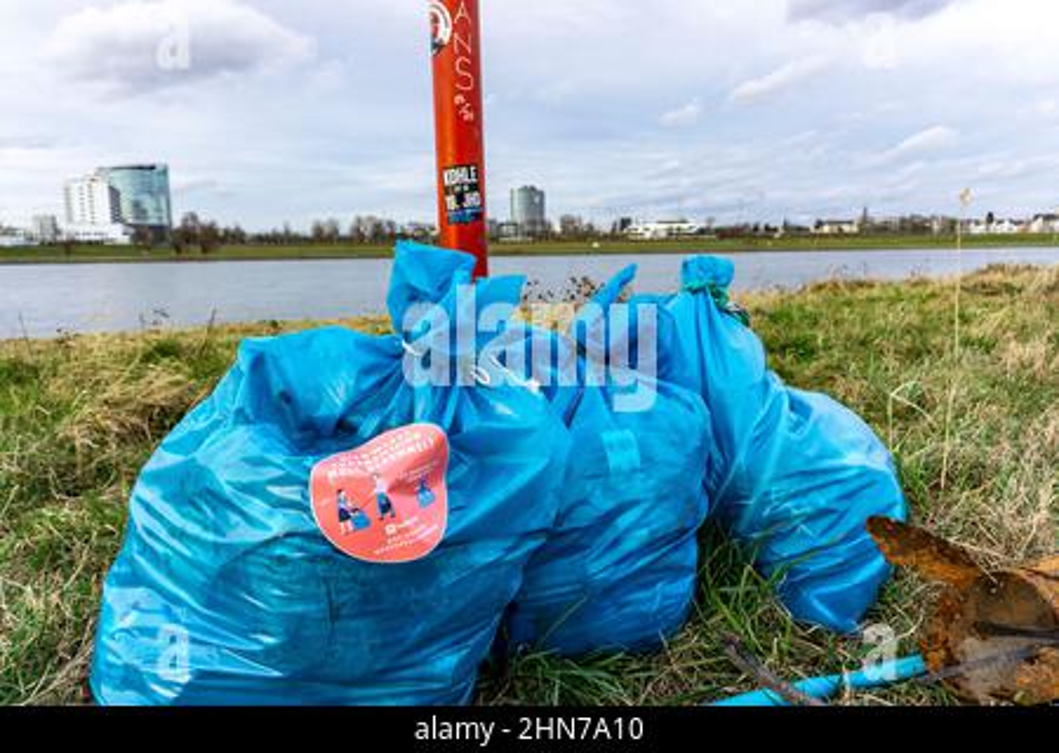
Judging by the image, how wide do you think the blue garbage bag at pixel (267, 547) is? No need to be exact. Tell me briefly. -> Roughly 2 feet.
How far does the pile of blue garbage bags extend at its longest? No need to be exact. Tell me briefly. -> It's about 4 feet long.
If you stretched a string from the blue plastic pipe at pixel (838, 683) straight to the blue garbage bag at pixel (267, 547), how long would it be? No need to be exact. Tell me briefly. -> Somewhere around 3 feet.
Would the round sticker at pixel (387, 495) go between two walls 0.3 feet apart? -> No.
